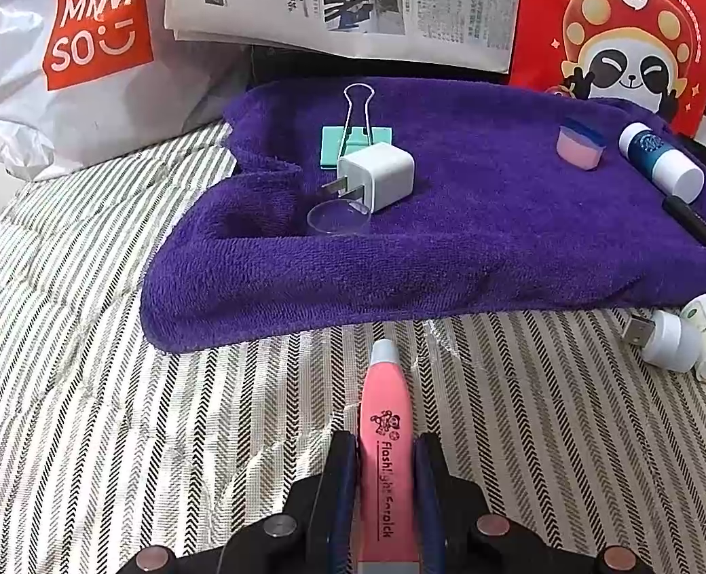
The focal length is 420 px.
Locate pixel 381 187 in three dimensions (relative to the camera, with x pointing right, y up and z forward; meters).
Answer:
(0.013, 0.048, 0.197)

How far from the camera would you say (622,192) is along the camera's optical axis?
0.241 metres

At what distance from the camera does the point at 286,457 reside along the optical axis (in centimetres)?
12.1

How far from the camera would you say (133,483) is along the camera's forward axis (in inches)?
4.44

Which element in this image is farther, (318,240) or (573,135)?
(573,135)

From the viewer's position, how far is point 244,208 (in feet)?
0.524

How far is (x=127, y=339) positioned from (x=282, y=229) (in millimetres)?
81

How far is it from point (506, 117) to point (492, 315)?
20.6 cm

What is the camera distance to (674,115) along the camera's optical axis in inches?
11.92

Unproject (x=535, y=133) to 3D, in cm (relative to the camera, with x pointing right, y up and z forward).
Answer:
(14.1, 12.6, 29.2)

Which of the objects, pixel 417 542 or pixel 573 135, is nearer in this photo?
pixel 417 542

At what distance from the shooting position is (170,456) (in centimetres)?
12.1

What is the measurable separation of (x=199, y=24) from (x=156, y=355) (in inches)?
6.94

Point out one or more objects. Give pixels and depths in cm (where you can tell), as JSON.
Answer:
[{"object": "clear lid", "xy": [337, 219]}, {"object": "white Miniso bag", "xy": [86, 26]}, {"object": "white charger", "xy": [378, 172], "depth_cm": 19.3}, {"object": "striped bedcover", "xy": [86, 386], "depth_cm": 14.2}, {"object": "pink flashlight pen", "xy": [385, 406], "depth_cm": 12.1}, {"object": "red panda bag", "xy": [629, 5]}]

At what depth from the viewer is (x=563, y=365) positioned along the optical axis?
5.68 inches

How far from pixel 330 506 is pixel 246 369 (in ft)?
0.250

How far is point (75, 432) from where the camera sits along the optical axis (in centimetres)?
12.5

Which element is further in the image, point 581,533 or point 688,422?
point 688,422
